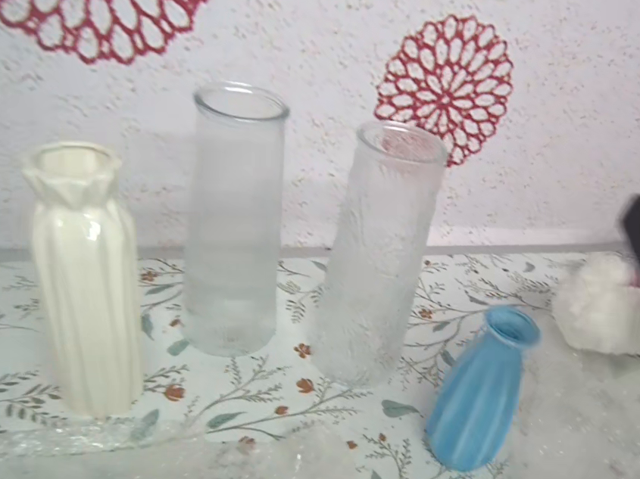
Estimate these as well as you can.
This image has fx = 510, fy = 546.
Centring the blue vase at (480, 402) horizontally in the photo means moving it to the left.
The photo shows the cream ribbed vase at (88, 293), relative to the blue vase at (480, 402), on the left.
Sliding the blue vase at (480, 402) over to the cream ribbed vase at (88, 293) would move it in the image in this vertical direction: up.
